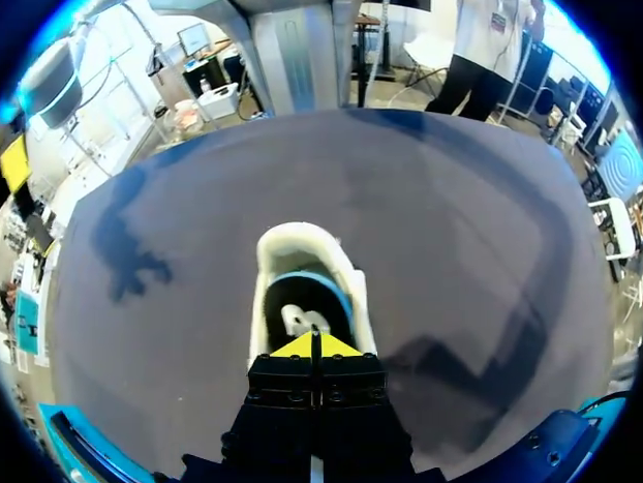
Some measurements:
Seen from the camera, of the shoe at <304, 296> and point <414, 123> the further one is point <414, 123>.
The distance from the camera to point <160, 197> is 0.31 m.
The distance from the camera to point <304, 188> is 0.28 m.
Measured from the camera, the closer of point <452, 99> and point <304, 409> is point <304, 409>.
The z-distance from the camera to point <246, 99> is 1.77 m.
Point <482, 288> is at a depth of 0.20 m.
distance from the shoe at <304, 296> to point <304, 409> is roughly 0.07 m
